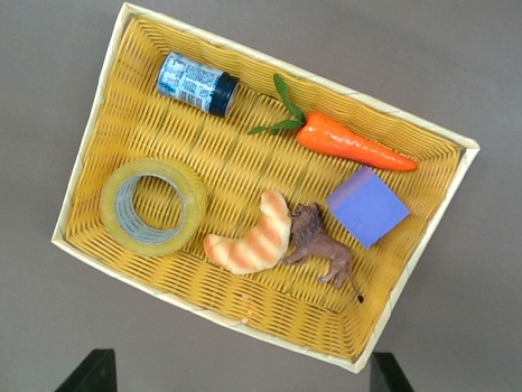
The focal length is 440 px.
(1) Tell me the actual length of the blue can.
[A] 1.8 inches
[B] 3.2 inches
[C] 10.1 inches
[D] 5.7 inches
Solution: [B] 3.2 inches
(2) The tape — how wide is it in reality?
[A] 6.8 inches
[B] 10.0 inches
[C] 4.6 inches
[D] 3.1 inches
Solution: [C] 4.6 inches
(3) Set the gripper width for the purple block: how wide is it?
[A] 2.4 inches
[B] 4.3 inches
Solution: [A] 2.4 inches
(4) Depth to the brown figurine, please.
[A] 9.4 inches
[B] 19.9 inches
Solution: [B] 19.9 inches
(5) I'm curious how wide the yellow basket is.
[A] 30.2 inches
[B] 21.2 inches
[C] 42.9 inches
[D] 14.9 inches
Solution: [D] 14.9 inches
